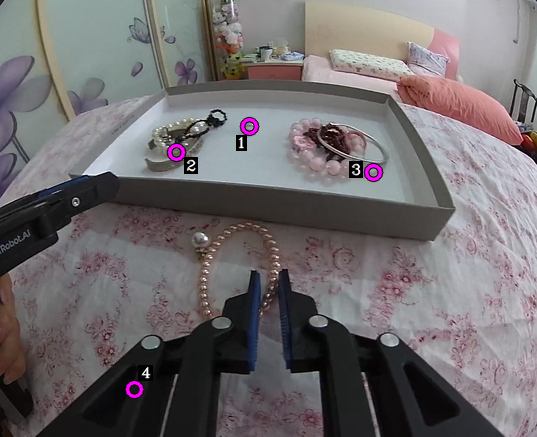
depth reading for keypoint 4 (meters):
0.043
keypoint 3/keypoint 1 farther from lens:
keypoint 1
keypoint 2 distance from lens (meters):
0.213
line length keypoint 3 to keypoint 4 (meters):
0.212
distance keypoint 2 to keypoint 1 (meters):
0.085
